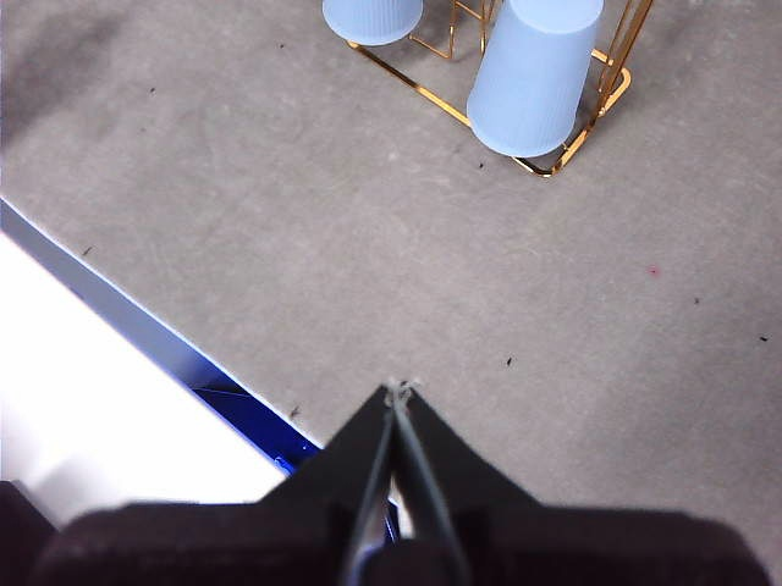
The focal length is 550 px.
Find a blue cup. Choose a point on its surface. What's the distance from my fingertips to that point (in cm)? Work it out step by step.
Where the fingertips would meet: at (400, 397), depth: about 13.4 cm
Blue cup: at (522, 103), depth: about 36.9 cm
Forward = object depth - fingertip depth = 36.9 - 13.4 = 23.5 cm
Right of the fingertips: about 8.1 cm
Down from the fingertips: about -15.2 cm
Straight-line distance = sqrt(forward^2 + right^2 + down^2) = sqrt(23.5^2 + 8.1^2 + (-15.2)^2) = 29.1 cm
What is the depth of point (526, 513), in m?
0.06
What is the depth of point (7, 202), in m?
0.46
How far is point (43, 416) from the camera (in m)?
0.41
